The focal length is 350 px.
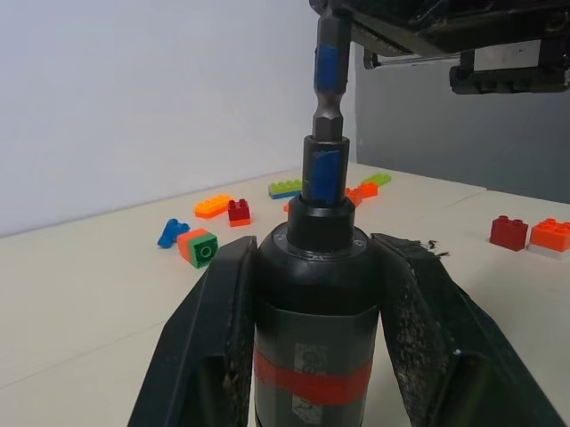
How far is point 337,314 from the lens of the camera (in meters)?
0.080

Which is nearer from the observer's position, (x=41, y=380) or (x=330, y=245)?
(x=330, y=245)

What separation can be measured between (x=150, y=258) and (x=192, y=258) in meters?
0.072

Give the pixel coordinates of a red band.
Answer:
(313, 385)

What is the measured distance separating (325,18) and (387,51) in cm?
2.3

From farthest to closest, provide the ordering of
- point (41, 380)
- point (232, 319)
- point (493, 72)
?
point (41, 380), point (493, 72), point (232, 319)

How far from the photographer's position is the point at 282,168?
82.3 centimetres

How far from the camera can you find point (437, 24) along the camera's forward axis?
0.074 m

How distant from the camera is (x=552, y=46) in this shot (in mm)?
106

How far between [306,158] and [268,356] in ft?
0.163

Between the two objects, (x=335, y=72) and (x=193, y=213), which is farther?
(x=193, y=213)

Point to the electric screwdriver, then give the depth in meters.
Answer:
(313, 294), 0.079 meters

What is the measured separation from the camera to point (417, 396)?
0.067 m

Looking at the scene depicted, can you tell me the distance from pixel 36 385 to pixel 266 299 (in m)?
0.270

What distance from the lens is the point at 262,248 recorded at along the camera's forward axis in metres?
0.089

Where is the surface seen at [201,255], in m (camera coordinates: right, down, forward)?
(-0.092, 0.047, 0.407)

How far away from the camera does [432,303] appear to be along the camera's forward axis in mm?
64

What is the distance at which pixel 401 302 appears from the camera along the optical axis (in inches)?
2.93

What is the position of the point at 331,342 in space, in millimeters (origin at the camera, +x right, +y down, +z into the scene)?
(12, 29, 81)
